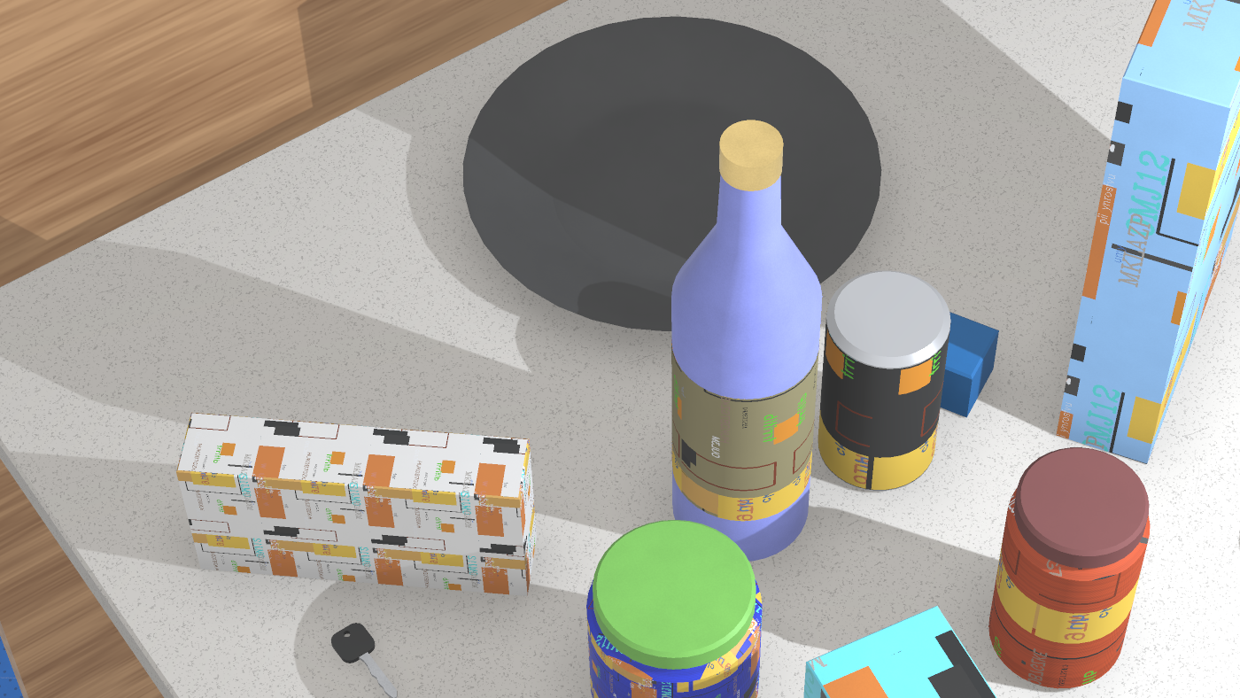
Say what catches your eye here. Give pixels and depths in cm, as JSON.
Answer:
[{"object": "key", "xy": [360, 651], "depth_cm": 146.7}, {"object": "can", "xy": [882, 379], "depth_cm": 144.2}]

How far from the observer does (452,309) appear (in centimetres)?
161.4

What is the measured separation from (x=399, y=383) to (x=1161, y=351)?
0.435 m

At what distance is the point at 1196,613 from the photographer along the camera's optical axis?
1.476m

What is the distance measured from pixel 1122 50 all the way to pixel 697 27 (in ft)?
0.888

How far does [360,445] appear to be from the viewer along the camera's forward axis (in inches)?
56.60

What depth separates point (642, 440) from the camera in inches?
61.14

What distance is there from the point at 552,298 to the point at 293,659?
0.874 ft

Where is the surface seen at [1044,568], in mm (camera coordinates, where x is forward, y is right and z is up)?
(1363, 212, -109)

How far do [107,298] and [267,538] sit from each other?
23.1cm

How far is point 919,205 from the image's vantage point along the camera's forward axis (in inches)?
65.20

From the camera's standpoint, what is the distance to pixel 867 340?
1440 millimetres

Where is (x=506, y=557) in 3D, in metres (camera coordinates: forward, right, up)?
(1.461, -0.061, -0.112)

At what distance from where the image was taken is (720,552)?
138.7 cm

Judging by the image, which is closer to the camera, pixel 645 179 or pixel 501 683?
pixel 501 683

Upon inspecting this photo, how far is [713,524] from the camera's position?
58.25 inches

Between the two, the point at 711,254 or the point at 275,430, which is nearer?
the point at 711,254

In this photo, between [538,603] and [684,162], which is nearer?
[538,603]
